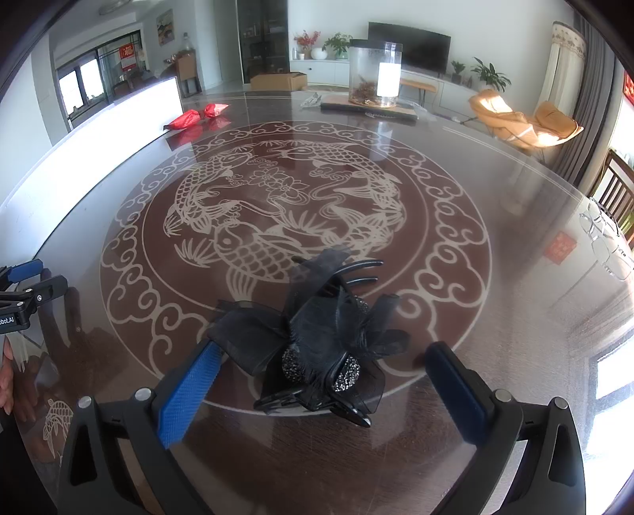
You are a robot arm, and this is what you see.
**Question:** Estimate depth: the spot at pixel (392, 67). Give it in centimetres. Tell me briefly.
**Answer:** Estimated at 26.4 cm.

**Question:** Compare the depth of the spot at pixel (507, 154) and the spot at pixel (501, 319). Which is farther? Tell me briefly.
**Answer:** It would be the spot at pixel (507, 154).

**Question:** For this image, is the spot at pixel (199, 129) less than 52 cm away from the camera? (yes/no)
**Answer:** yes

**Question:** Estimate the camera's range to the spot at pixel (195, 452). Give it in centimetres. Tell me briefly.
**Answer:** Roughly 8.1 cm from the viewpoint.

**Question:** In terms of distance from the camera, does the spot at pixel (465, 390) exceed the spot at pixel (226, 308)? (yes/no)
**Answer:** no

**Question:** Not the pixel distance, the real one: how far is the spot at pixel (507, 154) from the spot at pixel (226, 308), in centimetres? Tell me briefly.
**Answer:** Around 45.6 cm, point to point.

